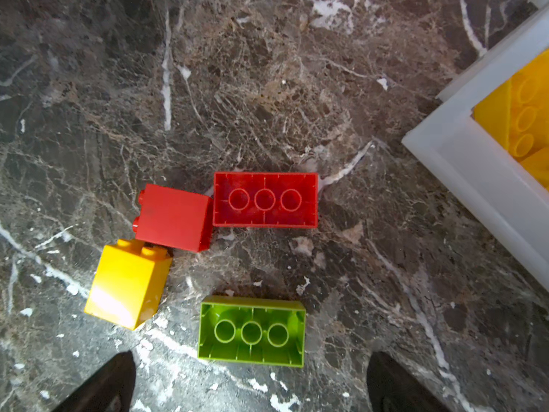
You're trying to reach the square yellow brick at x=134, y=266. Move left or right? Left
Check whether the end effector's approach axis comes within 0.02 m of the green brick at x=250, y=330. No
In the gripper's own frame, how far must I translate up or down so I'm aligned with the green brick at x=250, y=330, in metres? 0.04 m down
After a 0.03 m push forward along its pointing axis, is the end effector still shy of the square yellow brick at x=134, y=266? Yes
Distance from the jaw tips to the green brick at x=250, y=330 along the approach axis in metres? 0.05 m
